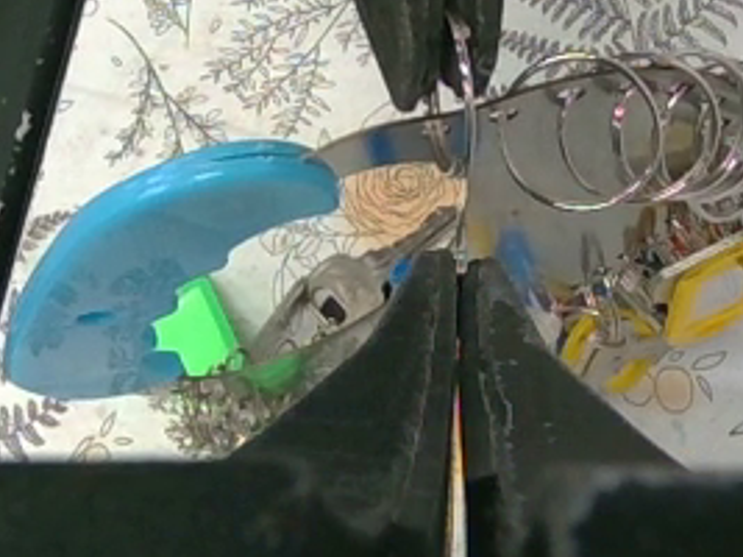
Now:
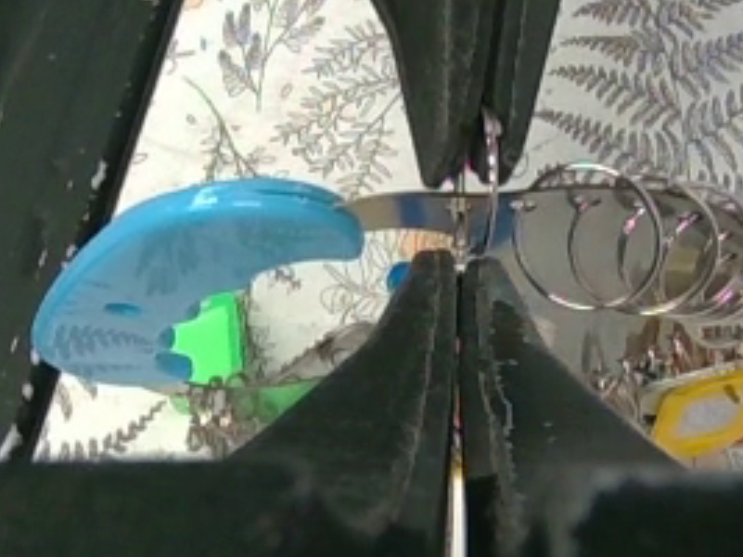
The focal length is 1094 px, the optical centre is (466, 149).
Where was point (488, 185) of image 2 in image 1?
moved
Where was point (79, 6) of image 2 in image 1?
out of view
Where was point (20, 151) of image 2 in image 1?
out of view
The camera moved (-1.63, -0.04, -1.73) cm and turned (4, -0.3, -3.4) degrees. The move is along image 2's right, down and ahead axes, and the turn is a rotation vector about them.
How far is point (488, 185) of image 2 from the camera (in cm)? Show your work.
Same point in image 1: it moved, so can't triangulate
Depth ~ 15.6 cm
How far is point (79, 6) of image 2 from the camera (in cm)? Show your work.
Same point in image 1: out of view, so can't triangulate
Depth ~ 38.7 cm
